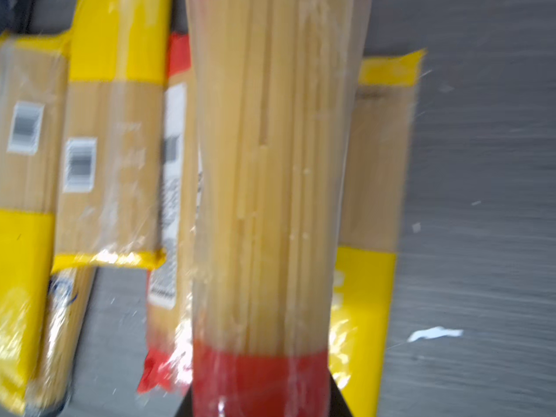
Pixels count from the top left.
[request] Would you say the spot at 259,47 sits under 200 mm away from the camera? Answer yes or no.
[reply] yes
[request] Tell me the distance from the viewpoint to the spot at 73,360. (in mm)
[reply] That's 278 mm.
[request] Between the spot at 411,151 and the spot at 448,347, how far is it (mm)?
[reply] 134 mm
[request] From where this photo was taken, how far away is the spot at 541,8 (mm)?
[reply] The depth is 206 mm.
[request] Camera distance of the spot at 436,245 (mm)?
[reply] I'd estimate 222 mm.
[request] I need to know: is the spot at 376,143 over 100 mm from the camera? Answer yes or no.
[reply] yes
[request] what is distance of the spot at 411,151 to the camera
(in mm)
[reply] 224 mm.
